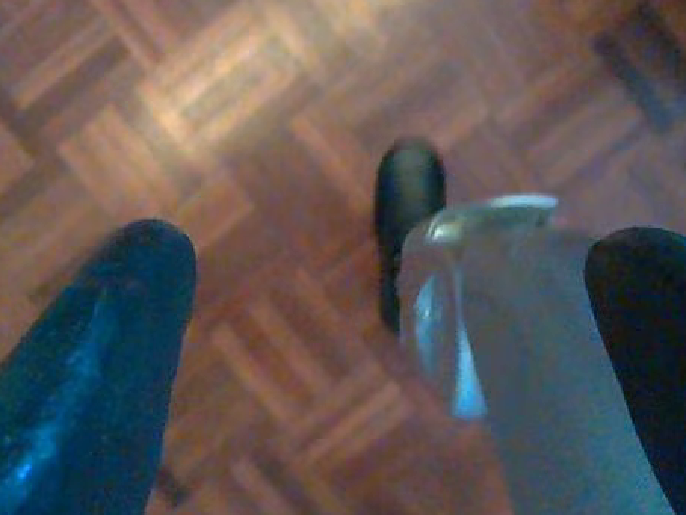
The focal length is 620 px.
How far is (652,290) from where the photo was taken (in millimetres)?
84

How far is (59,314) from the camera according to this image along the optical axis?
0.225 ft

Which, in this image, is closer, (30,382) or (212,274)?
(30,382)

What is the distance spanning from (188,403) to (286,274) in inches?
6.93

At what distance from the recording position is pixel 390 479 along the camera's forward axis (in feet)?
2.194

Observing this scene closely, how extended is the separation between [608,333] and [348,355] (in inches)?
21.98

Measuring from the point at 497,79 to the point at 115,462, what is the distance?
1.983ft

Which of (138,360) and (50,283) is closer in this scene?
(138,360)

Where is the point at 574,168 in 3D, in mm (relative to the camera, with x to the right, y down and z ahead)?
(240, -92, 621)

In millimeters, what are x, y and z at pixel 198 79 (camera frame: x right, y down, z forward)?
(-146, -180, 604)

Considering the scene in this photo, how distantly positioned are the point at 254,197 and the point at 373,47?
0.194m

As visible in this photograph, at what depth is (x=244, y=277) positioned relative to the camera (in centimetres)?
63.5

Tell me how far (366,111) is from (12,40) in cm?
36.3

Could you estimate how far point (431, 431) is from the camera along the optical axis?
25.94 inches

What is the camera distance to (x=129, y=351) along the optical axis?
0.230ft

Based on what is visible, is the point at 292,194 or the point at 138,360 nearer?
the point at 138,360

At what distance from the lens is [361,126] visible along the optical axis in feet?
2.004

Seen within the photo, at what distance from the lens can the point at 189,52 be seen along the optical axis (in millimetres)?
600

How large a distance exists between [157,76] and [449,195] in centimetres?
32.0

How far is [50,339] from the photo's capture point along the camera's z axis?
0.065 meters

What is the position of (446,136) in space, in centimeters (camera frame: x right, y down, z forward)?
(10.5, -12.3, 61.3)
